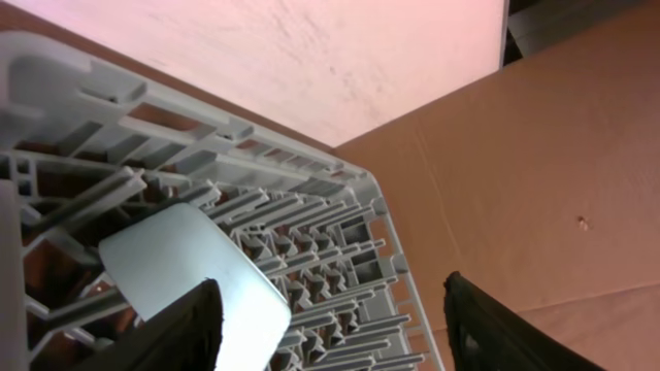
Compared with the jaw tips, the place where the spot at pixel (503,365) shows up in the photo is lower.
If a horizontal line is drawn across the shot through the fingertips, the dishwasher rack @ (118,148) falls above it.
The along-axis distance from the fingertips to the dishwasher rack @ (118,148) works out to 14.5 centimetres.
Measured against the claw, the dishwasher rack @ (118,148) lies left.
